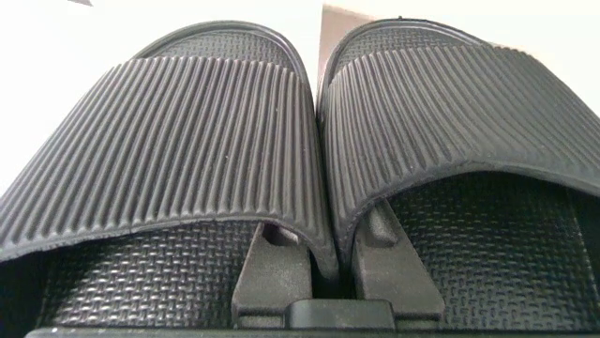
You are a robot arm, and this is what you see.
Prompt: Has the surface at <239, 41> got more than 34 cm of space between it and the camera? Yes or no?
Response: no

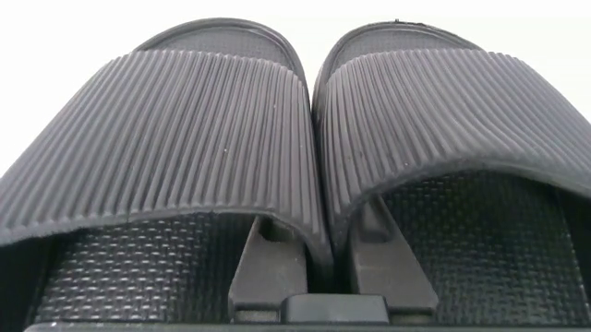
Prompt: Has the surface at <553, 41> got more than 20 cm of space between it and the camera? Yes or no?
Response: yes

